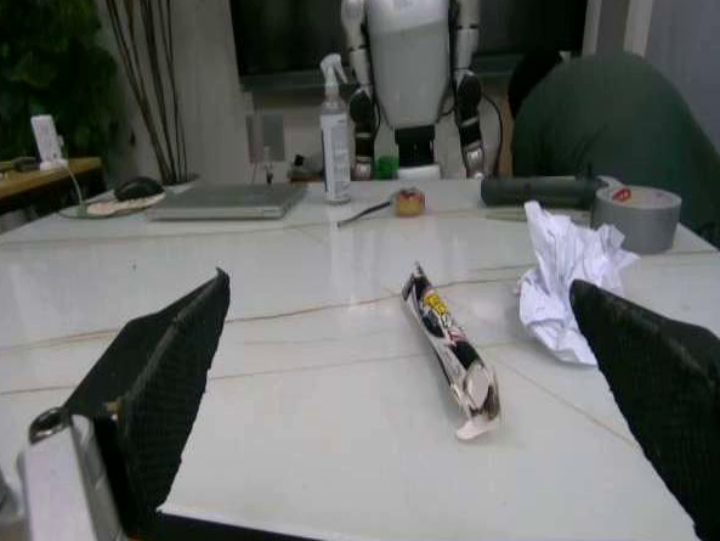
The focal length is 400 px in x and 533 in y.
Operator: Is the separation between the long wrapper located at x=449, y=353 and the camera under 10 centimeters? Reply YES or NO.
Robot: NO
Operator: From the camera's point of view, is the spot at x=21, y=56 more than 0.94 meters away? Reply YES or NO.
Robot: YES
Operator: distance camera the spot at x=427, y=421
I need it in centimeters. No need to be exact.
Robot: roughly 32 centimeters
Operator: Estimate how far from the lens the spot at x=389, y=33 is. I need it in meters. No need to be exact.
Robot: roughly 0.97 meters
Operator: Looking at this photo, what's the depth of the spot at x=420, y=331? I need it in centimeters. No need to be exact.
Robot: roughly 42 centimeters
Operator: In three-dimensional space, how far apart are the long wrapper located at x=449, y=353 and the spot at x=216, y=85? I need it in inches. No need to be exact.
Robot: roughly 110 inches
